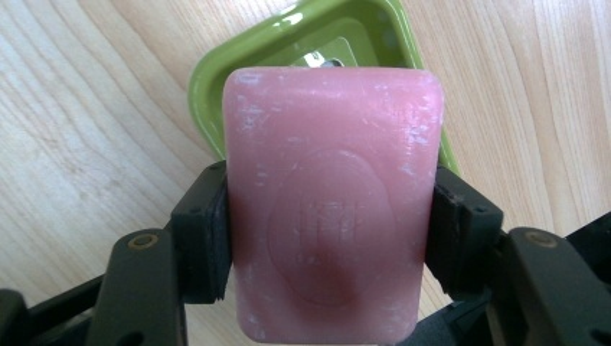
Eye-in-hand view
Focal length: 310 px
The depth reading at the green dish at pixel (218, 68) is 11.3cm.
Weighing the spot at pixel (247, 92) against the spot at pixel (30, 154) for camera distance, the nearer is the spot at pixel (247, 92).
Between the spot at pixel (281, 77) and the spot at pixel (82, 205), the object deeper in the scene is the spot at pixel (82, 205).
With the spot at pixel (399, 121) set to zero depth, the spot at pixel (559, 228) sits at 13.3cm.
